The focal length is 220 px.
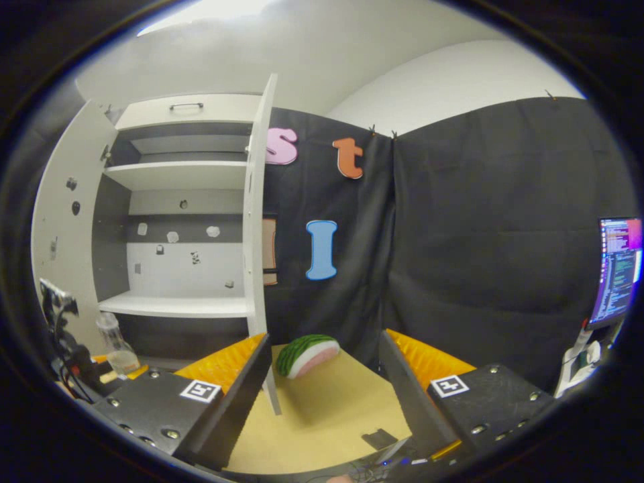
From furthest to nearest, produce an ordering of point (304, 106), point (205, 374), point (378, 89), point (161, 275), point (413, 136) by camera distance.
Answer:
point (304, 106) > point (378, 89) > point (413, 136) > point (161, 275) > point (205, 374)

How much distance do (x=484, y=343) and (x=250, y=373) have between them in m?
1.075

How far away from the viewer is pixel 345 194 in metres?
1.081

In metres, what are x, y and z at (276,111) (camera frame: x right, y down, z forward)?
(-0.240, -0.792, 0.932)

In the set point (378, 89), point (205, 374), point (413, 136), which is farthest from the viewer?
point (378, 89)

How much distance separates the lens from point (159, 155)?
0.614 meters

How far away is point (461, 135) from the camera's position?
83.2 cm

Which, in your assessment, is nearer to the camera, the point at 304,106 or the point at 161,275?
the point at 161,275

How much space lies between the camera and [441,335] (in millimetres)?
857

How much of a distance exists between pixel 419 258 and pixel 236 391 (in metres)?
1.114

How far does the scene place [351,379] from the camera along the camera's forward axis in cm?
64.6

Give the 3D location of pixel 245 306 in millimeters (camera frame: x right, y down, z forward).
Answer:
(-215, 206, 550)

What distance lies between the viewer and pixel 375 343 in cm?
114.1

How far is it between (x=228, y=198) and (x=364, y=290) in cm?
85.2

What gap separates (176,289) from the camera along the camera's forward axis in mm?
624

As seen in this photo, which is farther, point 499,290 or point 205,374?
point 499,290

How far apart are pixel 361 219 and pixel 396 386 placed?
41.91 inches

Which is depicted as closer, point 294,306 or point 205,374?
point 205,374

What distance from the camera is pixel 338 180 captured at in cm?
106.7

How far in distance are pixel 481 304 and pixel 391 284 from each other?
54.3 centimetres

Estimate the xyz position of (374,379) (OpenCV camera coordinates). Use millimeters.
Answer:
(203, 593, 637)

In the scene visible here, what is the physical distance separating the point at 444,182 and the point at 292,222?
806mm

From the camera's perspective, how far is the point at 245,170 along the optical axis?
590 millimetres
